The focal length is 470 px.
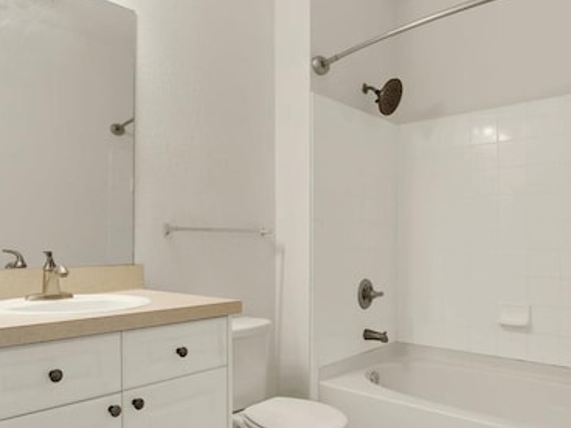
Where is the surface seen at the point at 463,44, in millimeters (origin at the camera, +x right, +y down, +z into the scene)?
(1012, -976, 2979)

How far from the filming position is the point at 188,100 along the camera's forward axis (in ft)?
6.76

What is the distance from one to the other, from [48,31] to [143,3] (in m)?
0.45

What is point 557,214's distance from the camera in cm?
255

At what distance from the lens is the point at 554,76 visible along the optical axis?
2688mm

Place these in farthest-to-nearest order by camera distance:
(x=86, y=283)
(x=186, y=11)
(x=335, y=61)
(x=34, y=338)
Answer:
(x=335, y=61) → (x=186, y=11) → (x=86, y=283) → (x=34, y=338)

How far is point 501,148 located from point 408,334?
1.18 m

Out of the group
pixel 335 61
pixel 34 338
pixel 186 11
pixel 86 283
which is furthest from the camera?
pixel 335 61

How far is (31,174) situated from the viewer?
1515 mm

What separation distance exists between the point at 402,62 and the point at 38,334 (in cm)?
283

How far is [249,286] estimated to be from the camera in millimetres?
2287

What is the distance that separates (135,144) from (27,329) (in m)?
1.03

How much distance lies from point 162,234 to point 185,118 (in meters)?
0.52

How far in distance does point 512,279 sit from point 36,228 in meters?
2.35

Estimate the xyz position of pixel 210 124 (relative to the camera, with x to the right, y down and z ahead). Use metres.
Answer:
(-0.35, -0.40, 2.15)

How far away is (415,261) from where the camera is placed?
296cm

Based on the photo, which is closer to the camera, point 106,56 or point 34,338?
point 34,338

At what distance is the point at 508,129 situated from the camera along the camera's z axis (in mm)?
2733

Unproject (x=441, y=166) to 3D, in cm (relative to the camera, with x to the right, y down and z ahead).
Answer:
(90, -27, 292)

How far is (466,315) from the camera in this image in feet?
9.02

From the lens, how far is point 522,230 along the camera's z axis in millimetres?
2633

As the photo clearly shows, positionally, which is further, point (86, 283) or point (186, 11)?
point (186, 11)

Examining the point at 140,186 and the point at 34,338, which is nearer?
the point at 34,338
